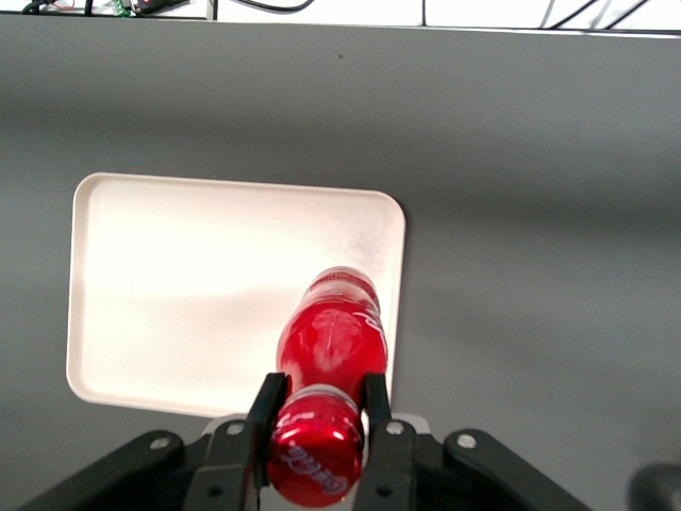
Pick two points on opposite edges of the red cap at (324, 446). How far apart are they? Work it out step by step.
Real span ≈ 2.5 cm
Opposite edges: (272, 441), (361, 450)
Apparent span = √((361 − 272)² + (450 − 441)²) = 89 px
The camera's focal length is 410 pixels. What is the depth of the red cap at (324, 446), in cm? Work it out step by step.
Depth = focal length × real span ÷ apparent span = 410 × 2.5 ÷ 89 = 11.5 cm
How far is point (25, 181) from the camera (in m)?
0.473
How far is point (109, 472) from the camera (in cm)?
9.2
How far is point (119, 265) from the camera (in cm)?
46.8
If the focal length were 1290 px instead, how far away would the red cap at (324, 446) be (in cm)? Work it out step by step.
Depth = focal length × real span ÷ apparent span = 1290 × 2.5 ÷ 89 = 36.2 cm
